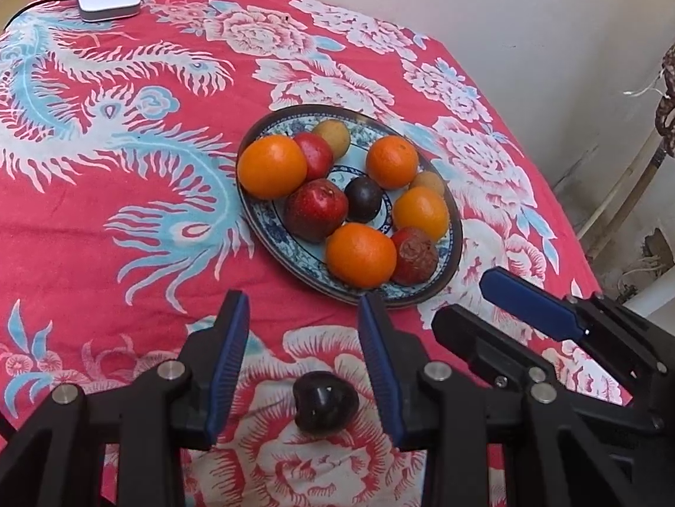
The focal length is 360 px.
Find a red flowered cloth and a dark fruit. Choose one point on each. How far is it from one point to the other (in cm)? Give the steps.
Red flowered cloth: pixel (75, 176), depth ≈ 17.0 cm
Dark fruit: pixel (416, 251), depth ≈ 17.6 cm
Gap in the image plane ≈ 18.6 cm
Depth gap = 17.6 − 17.0 = 0.6 cm
Straight-line distance = √(gap in the image plane² + depth gap²) = √(18.6² + 0.6²) = 18.6 cm
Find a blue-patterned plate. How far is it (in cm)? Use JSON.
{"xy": [301, 256], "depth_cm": 18.1}
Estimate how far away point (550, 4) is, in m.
0.45
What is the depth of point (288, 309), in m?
0.17
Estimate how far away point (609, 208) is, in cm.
70.2
